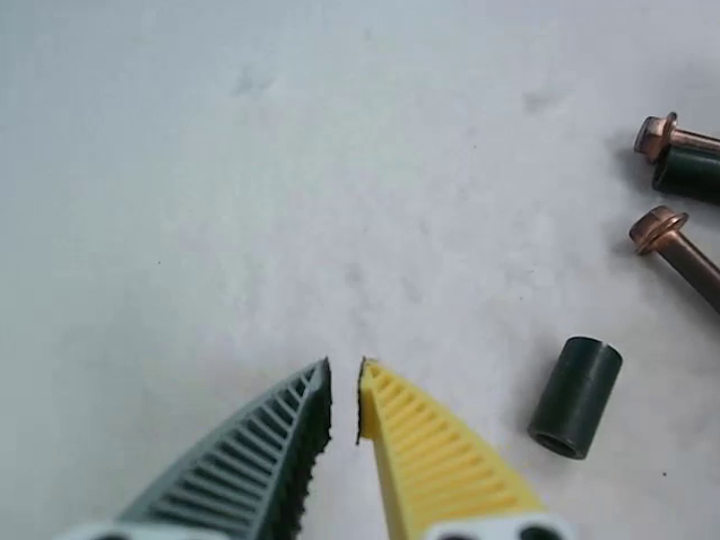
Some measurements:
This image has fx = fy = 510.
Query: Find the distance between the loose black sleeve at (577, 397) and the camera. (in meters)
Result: 0.152 m
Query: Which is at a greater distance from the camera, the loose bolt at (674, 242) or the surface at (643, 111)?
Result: the surface at (643, 111)
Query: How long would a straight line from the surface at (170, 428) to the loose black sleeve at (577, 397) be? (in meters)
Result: 0.137 m
